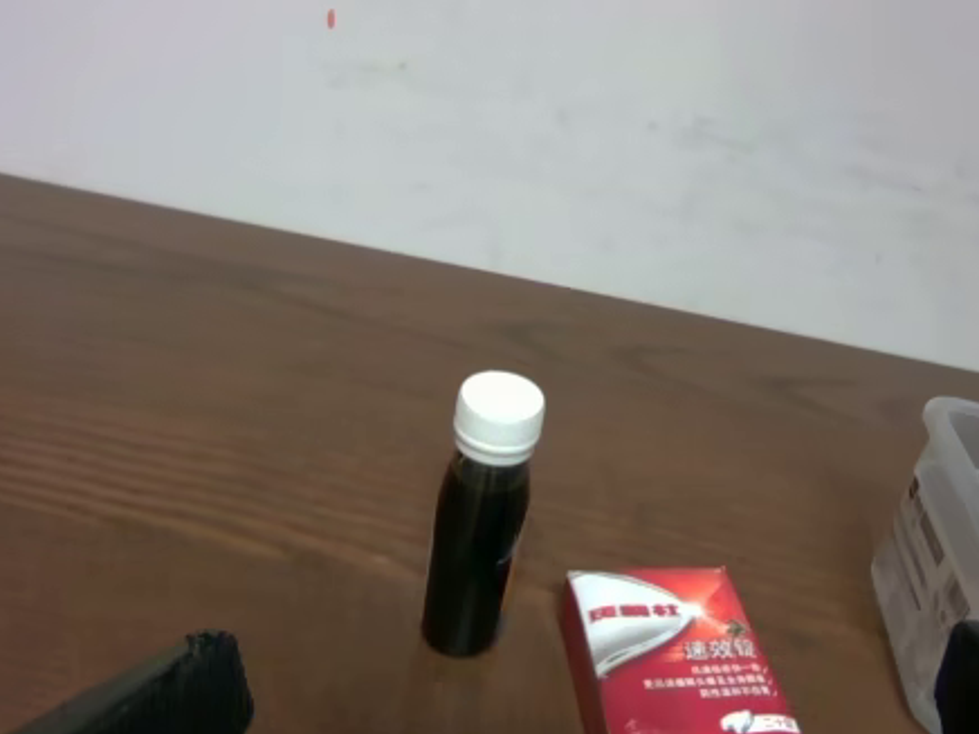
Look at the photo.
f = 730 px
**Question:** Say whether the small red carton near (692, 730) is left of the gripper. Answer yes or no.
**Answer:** No

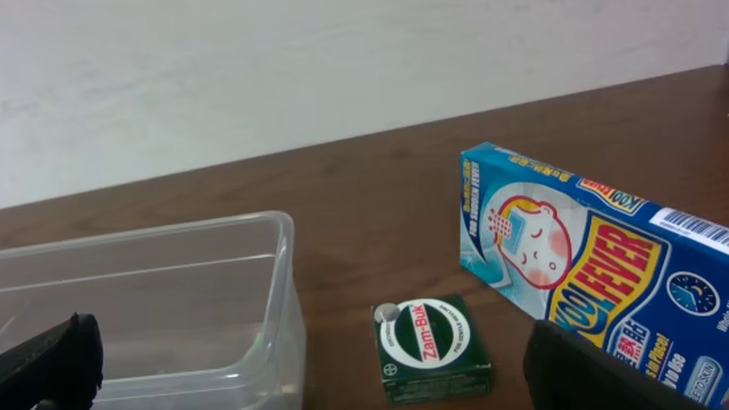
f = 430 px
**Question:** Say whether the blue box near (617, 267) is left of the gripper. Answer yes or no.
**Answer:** No

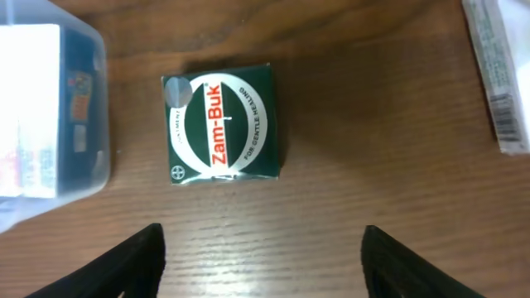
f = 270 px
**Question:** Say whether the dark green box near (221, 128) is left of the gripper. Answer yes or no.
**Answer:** Yes

